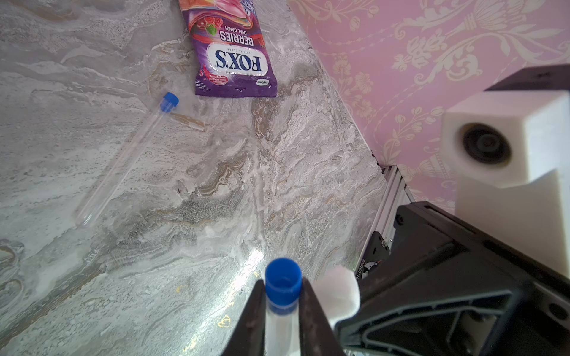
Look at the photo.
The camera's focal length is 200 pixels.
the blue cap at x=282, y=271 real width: 1.5 cm
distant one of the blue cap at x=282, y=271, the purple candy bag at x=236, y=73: The purple candy bag
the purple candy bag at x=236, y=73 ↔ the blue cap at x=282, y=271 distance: 27.4 cm
